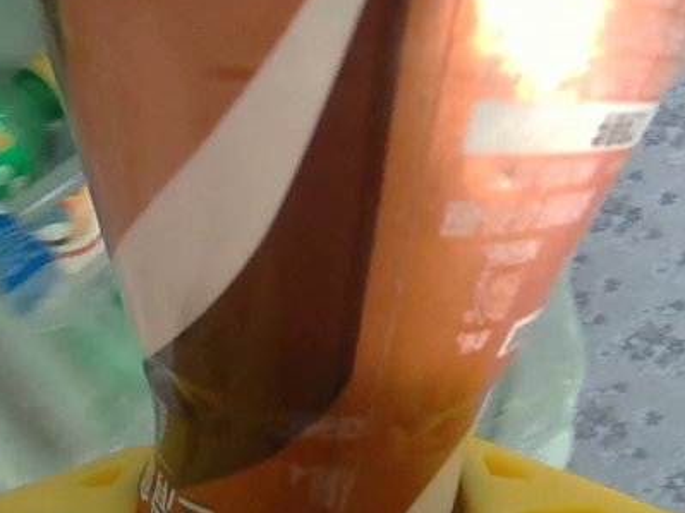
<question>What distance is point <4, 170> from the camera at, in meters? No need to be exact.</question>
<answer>0.28 m.</answer>
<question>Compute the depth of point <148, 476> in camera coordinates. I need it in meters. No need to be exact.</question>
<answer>0.07 m.</answer>
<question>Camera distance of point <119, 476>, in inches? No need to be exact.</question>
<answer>3 in.</answer>
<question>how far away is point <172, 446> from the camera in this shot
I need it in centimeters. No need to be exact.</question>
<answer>6 cm.</answer>
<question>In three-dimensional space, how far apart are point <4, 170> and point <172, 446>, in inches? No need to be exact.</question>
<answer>10 in.</answer>
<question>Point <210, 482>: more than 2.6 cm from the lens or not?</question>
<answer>Yes.</answer>
